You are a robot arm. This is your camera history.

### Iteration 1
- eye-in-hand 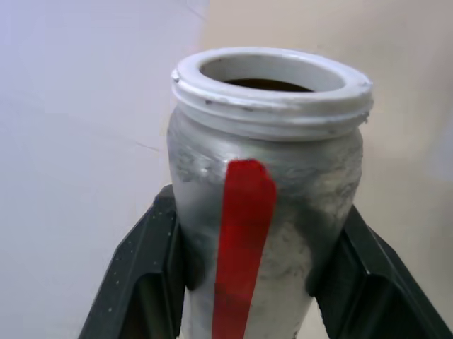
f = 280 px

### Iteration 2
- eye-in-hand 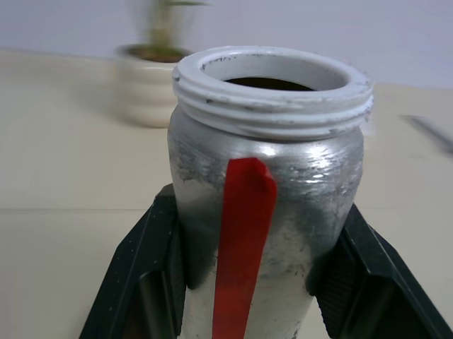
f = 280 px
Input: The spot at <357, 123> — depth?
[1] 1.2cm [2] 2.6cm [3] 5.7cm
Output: 3
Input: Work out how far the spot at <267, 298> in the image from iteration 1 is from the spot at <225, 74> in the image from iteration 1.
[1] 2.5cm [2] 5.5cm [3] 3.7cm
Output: 2
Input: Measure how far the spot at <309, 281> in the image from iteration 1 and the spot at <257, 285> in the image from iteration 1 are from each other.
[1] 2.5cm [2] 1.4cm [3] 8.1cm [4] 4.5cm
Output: 2
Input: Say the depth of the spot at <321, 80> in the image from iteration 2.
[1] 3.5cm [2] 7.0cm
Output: 2
